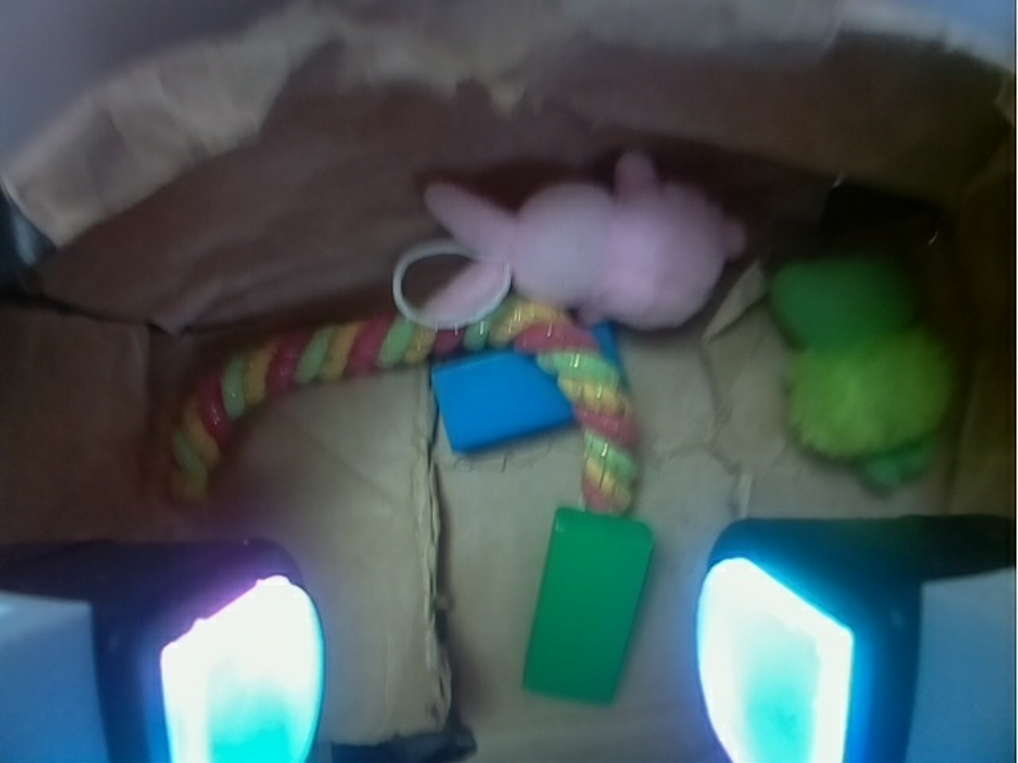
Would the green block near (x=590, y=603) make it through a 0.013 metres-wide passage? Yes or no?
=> No
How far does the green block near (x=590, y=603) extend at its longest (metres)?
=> 0.061
